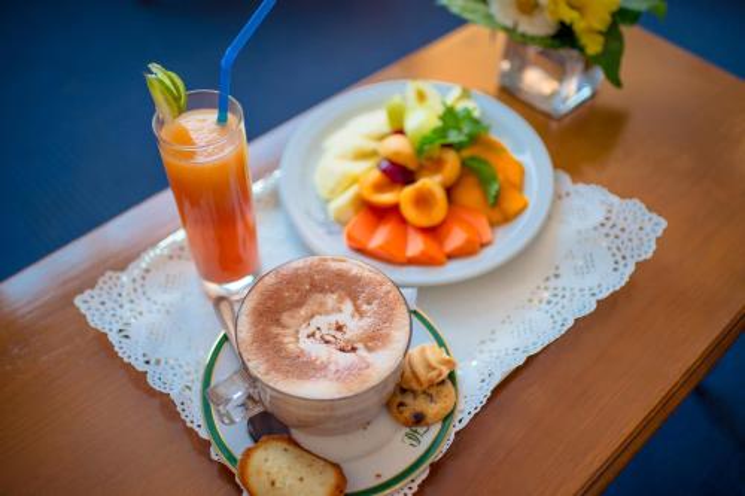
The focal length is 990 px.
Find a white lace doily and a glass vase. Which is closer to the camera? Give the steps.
White lace doily: pixel (464, 310), depth ≈ 68.2 cm
Glass vase: pixel (549, 78), depth ≈ 82.3 cm
Comparison: 68.2 < 82.3
Answer: white lace doily
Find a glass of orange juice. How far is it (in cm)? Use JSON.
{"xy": [212, 191], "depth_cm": 63.7}
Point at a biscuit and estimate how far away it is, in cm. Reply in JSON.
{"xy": [288, 469], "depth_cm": 57.5}
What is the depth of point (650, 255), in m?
0.702
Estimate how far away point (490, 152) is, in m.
0.751
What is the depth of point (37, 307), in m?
0.679
